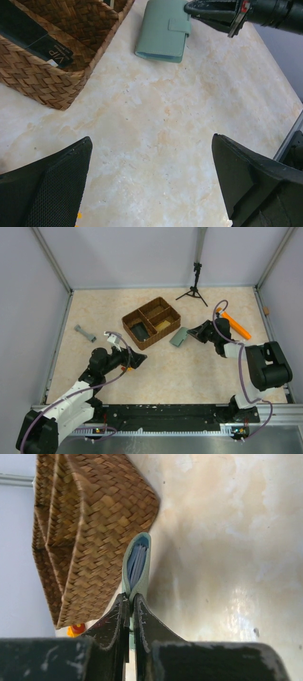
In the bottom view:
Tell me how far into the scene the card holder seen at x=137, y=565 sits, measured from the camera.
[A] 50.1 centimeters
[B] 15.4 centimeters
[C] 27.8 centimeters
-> B
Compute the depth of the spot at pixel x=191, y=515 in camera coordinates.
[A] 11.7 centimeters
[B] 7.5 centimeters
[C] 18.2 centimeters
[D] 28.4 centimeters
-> C
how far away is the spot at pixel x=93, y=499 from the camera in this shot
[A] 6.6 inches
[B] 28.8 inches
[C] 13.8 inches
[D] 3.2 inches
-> A
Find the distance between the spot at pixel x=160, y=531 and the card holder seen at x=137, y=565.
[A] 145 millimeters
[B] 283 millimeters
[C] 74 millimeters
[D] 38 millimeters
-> C
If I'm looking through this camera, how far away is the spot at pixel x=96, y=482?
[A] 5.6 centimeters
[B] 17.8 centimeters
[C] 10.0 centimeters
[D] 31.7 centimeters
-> B
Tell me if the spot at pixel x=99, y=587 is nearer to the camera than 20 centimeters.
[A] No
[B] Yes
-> A
